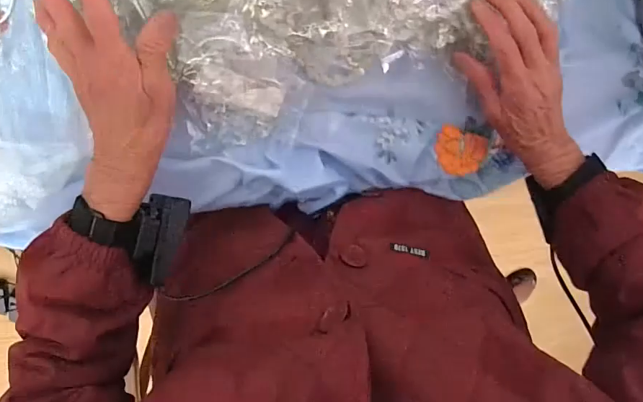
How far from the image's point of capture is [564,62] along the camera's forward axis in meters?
0.38

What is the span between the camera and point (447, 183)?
1.411 ft

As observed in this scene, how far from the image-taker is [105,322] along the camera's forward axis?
0.932 ft

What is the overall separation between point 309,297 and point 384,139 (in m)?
0.17

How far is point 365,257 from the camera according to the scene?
32.5cm

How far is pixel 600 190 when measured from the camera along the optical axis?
0.31m

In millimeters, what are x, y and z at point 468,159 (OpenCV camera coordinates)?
(138, -40, 398)

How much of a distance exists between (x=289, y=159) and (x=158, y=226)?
0.12 m

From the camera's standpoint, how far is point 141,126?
0.896ft

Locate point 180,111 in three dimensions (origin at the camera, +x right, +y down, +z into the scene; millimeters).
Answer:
(-115, -76, 350)

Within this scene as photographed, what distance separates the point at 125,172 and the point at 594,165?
0.38 metres

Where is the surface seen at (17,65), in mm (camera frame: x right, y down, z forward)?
(-248, -121, 294)

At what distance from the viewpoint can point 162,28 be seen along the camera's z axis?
26.3 cm

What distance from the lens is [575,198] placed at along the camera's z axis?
320 mm

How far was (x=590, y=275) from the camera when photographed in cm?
31.3
